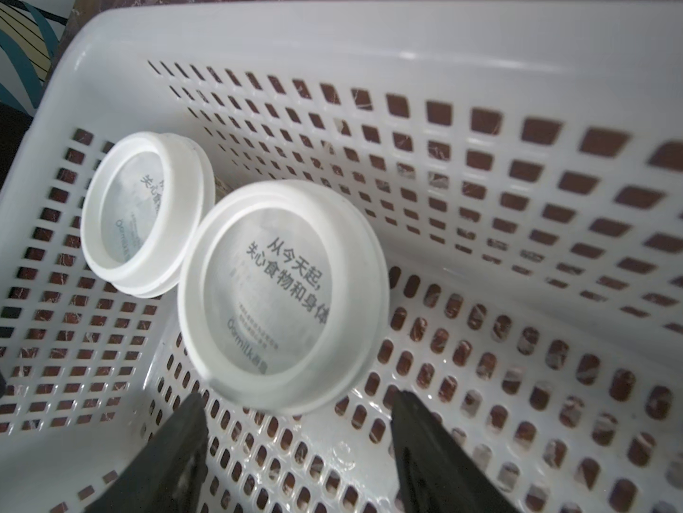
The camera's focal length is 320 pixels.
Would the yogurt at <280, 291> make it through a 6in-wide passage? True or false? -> true
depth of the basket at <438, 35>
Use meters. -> 0.067m from the camera.
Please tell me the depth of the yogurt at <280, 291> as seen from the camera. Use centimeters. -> The camera is 10.2cm from the yogurt at <280, 291>.
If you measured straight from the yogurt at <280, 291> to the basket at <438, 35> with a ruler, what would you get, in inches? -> Somewhere around 3.0in.
